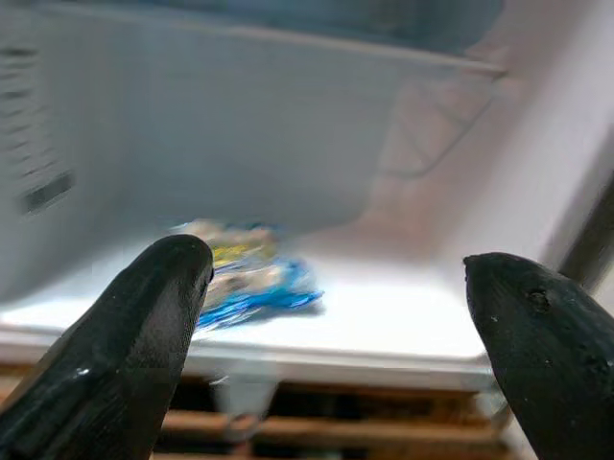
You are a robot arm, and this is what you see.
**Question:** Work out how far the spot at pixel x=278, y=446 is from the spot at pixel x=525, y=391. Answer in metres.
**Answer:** 0.226 m.

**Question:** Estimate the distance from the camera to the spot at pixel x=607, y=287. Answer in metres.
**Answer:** 0.202 m.

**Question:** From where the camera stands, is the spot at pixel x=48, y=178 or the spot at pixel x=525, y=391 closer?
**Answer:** The spot at pixel x=525, y=391.

